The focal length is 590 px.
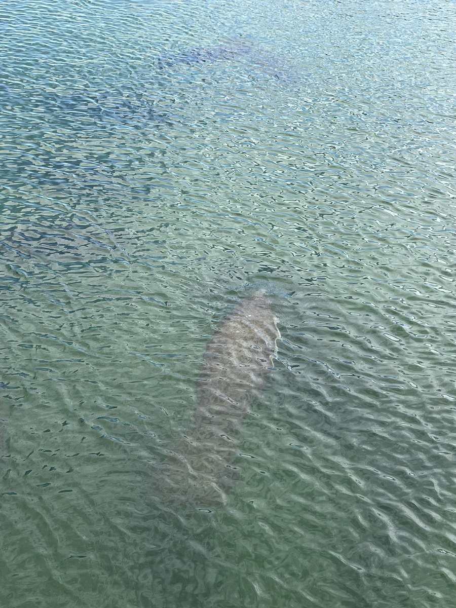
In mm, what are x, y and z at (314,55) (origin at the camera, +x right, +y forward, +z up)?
(5690, 38812, 16369)

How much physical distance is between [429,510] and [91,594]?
7065mm

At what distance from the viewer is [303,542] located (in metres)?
11.8

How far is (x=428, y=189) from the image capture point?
24.9 metres

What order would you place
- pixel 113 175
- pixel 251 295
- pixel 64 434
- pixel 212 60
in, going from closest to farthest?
pixel 64 434 → pixel 251 295 → pixel 113 175 → pixel 212 60

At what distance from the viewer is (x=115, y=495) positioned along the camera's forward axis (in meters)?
12.3

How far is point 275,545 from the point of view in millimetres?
11664

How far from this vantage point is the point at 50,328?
1661 cm

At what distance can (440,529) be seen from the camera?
12.2 m

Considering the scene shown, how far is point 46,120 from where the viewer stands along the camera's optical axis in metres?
27.9

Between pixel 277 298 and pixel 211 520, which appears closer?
pixel 211 520

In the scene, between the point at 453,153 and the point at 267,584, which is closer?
the point at 267,584

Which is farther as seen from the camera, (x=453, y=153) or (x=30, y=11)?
(x=30, y=11)

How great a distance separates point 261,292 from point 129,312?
13.8 feet

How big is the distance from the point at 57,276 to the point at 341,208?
11445mm

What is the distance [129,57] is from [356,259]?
923 inches

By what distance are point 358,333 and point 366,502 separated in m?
5.92

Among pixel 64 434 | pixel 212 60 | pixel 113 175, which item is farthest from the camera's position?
pixel 212 60

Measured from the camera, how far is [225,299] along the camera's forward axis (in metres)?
18.3

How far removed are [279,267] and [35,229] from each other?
28.4 ft

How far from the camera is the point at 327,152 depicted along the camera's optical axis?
27.4m

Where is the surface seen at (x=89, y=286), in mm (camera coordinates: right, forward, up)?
(-4302, 18359, 560)

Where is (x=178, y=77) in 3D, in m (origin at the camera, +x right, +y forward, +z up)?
(-2.88, 34.41, 13.24)
